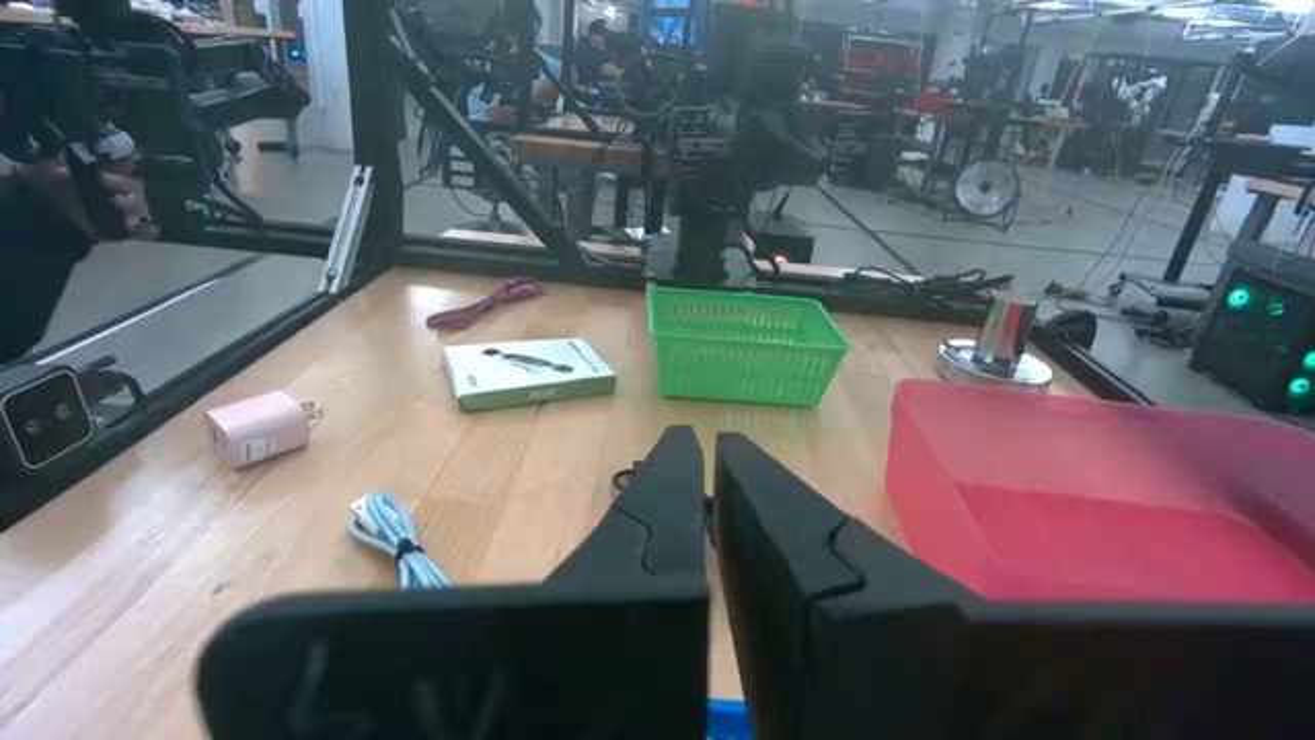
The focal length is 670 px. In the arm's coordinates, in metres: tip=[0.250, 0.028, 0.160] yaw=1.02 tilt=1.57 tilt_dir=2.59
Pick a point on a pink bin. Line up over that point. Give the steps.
Pink bin: pixel (1075, 500)
Spot straight below the gripper: below the image
Error right in the image: about 0.280 m
Error up in the image: about 0.279 m
Image right, in the arm's axes = (cos(yaw), sin(yaw)) = (cos(1.02), sin(1.02)) = (0.523, 0.852)
Image up, in the arm's axes = (-sin(yaw), cos(yaw)) = (-0.852, 0.523)
Move = error right * image right + error up * image up = 0.280 * (0.523, 0.852) + 0.279 * (-0.852, 0.523) = (-0.091, 0.384) m
Target = tip + move = (0.250, 0.028) + (-0.091, 0.384) = (0.159, 0.412) m
Length of the move = sqrt((-0.091)^2 + 0.384^2) = 0.395 m
Lined up to begin with (within 0.02 m)? 0.395 >= 0.02, so no
